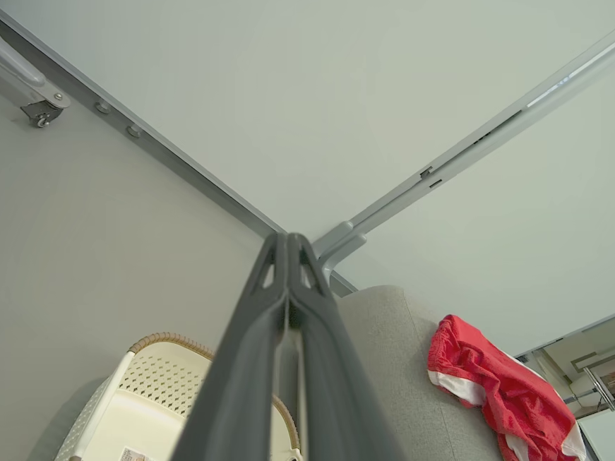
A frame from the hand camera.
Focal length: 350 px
Q: Does this frame include the seat?
A: Yes.
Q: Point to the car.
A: No car visible.
Q: From the camera, how far is the spot at pixel [11, 330]? Round it.
A: 0.43 m.
Q: How far from the camera would you say the spot at pixel [109, 146] is? Round it.
A: 0.75 m.
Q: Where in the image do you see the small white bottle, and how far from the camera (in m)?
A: Can't see any small white bottle.
